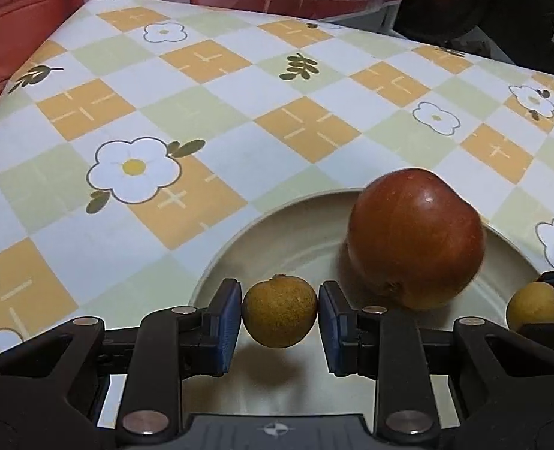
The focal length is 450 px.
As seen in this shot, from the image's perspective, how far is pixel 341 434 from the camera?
62mm

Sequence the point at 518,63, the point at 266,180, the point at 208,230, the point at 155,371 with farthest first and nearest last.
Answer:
1. the point at 518,63
2. the point at 266,180
3. the point at 208,230
4. the point at 155,371

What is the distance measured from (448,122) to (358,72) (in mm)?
89

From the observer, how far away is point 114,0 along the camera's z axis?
401 mm

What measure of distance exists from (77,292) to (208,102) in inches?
6.57

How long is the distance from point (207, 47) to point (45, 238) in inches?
8.68

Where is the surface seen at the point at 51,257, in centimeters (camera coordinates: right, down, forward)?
(-11.5, 1.8, 20.9)

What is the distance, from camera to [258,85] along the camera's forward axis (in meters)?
0.33

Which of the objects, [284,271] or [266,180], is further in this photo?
[266,180]

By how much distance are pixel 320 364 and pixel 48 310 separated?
0.420ft

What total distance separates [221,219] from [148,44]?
198 millimetres

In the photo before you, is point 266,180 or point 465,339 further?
point 266,180

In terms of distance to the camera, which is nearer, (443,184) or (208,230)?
(443,184)

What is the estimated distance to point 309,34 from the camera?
399 millimetres

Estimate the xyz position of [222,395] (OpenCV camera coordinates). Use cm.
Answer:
(-2.1, 6.8, 16.9)

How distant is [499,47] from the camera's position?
4.004 feet

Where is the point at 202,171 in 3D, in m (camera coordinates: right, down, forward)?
(-0.044, -0.031, 0.262)

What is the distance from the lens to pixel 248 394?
176 mm

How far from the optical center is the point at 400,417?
0.07m

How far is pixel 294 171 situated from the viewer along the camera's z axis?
27.4 centimetres

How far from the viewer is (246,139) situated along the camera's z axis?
0.939 ft

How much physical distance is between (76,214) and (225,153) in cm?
9.9

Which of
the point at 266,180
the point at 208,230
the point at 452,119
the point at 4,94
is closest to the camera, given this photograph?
the point at 208,230
